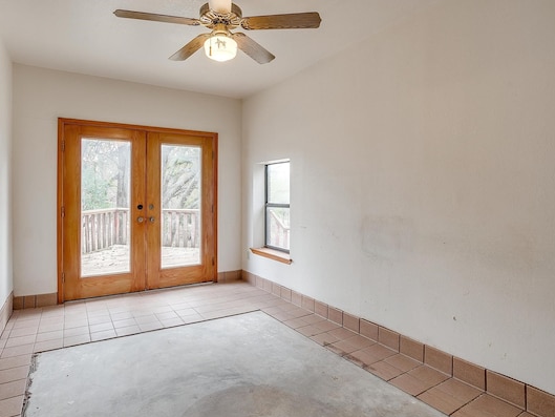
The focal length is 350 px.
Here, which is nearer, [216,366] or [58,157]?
[216,366]

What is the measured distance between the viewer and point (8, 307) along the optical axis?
3356 millimetres

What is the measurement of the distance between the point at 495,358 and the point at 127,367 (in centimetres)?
250

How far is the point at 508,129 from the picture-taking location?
2224mm

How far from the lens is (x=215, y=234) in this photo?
492cm

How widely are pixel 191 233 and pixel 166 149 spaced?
1193mm

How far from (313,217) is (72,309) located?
2.80 meters

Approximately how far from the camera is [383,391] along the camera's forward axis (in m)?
2.29

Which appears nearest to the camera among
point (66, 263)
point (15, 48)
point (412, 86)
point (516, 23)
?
point (516, 23)

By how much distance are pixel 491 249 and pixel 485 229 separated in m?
0.13

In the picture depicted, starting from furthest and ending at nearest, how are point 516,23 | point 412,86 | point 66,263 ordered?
point 66,263 > point 412,86 > point 516,23

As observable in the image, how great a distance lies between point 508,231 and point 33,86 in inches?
182

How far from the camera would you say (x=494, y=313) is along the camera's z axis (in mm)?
2304

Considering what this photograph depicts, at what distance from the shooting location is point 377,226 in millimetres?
3055

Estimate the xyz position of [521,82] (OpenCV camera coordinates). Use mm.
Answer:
(1464, -757, 2162)

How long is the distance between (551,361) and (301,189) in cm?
253

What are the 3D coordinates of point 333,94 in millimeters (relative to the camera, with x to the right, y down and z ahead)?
(550, -1147, 3506)

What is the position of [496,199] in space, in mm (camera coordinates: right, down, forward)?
(1388, -60, 2280)

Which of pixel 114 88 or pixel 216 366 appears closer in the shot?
pixel 216 366

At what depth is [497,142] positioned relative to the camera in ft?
7.44

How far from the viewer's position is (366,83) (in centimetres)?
315

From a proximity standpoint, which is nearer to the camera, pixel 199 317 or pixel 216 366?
pixel 216 366

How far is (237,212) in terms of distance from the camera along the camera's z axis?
5.11m
